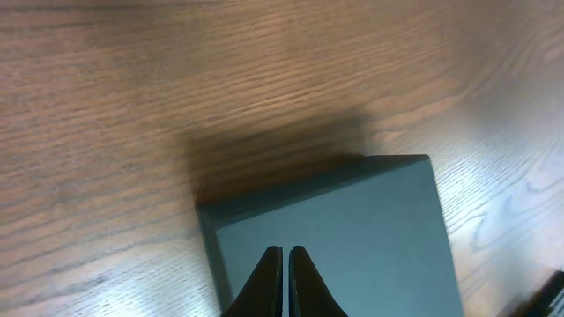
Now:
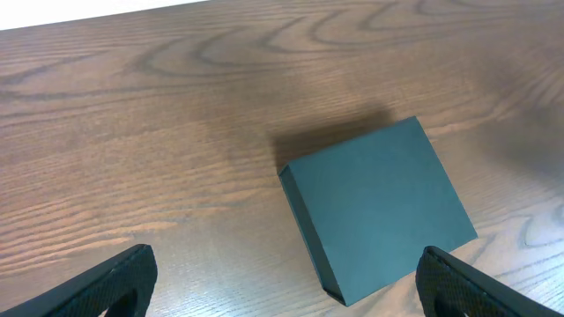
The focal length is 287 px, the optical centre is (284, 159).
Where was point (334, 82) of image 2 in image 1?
[266, 37]
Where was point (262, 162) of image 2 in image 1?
[136, 199]
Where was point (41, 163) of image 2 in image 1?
out of view
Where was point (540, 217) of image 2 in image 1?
[493, 215]
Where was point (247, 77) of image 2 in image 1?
[86, 19]
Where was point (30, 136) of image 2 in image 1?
out of view
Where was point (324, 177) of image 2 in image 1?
[254, 261]
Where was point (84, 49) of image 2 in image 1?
out of view
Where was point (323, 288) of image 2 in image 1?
out of view
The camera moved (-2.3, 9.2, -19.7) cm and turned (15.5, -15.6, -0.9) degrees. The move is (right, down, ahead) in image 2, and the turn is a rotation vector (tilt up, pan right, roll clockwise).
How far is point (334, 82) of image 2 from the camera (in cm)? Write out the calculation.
Same point in image 1: (266, 37)
Lens distortion: small
With the camera's turn undone = (266, 37) rotated by (-15.5, 15.6, 0.9) degrees = (345, 120)
Disparity in y = 120 - 82 = 38 px
Pixels from centre = 120 - 159 = -39 px
Depth = (focal length * move down - pixels from centre * move ahead) / disparity = (287 * 9.2 - (-39) * (-19.7)) / 38 = (2640.4 - 768.3) / 38 = 1872.1 / 38 = 49.3 cm
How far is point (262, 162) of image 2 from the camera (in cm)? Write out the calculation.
Same point in image 1: (136, 199)
Lens distortion: small
With the camera's turn undone = (136, 199) rotated by (-15.5, 15.6, 0.9) degrees = (217, 274)
Disparity in y = 274 - 162 = 112 px
Pixels from centre = 274 - 159 = 115 px
Depth = (focal length * move down - pixels from centre * move ahead) / disparity = (287 * 9.2 - 115 * (-19.7)) / 112 = (2640.4 - (-2265.5)) / 112 = 4905.9 / 112 = 43.8 cm
